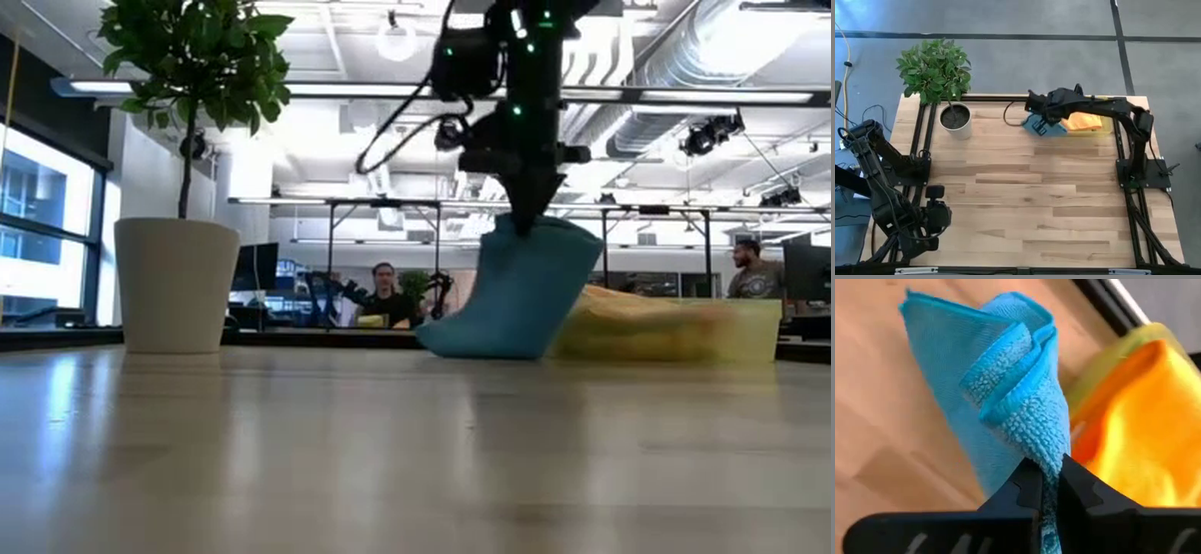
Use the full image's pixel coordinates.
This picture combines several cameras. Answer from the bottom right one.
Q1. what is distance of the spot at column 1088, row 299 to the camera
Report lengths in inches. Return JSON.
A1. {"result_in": 10.2}

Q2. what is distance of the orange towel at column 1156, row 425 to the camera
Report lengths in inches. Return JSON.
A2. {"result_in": 8.0}

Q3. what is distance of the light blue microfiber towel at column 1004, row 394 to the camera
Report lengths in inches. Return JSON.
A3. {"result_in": 3.7}

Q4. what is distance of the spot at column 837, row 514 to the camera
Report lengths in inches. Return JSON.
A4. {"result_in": 8.2}

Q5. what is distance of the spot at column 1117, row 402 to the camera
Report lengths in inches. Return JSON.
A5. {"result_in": 7.7}

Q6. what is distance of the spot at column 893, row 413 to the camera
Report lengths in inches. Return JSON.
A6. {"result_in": 8.4}

